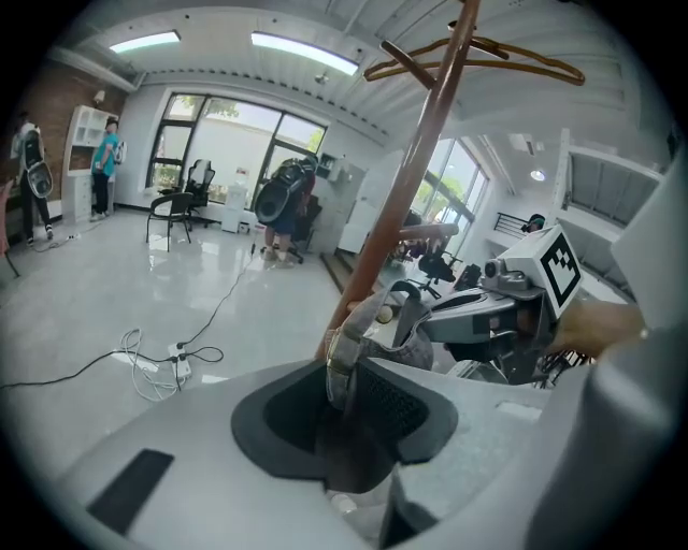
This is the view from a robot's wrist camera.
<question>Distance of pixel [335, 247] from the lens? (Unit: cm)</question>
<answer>329.8</answer>
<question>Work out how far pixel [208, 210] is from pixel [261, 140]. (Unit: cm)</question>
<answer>170.0</answer>
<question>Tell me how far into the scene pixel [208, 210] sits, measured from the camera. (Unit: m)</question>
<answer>2.429</answer>
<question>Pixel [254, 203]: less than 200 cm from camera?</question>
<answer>No</answer>
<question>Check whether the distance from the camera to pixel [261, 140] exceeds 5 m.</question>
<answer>No</answer>
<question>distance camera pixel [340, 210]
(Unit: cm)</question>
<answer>297.0</answer>
